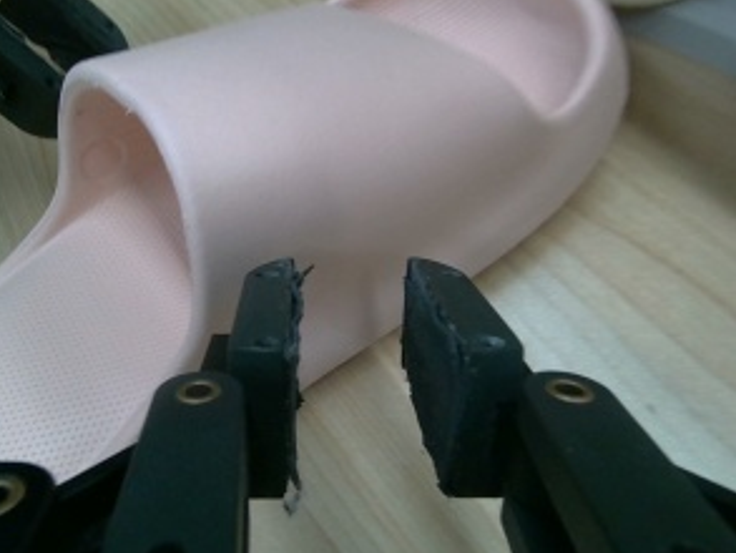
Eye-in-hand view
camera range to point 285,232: 4.2 in
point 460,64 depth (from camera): 5.1 in
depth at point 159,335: 5.7 in
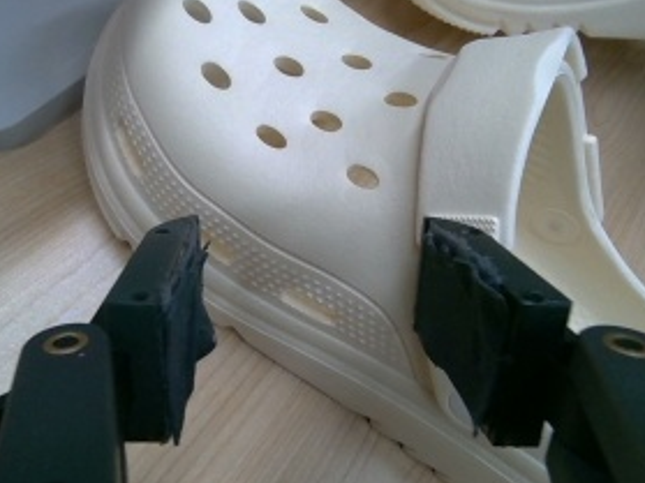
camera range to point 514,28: 11.5 in
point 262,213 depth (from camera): 5.5 in
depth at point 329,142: 5.5 in
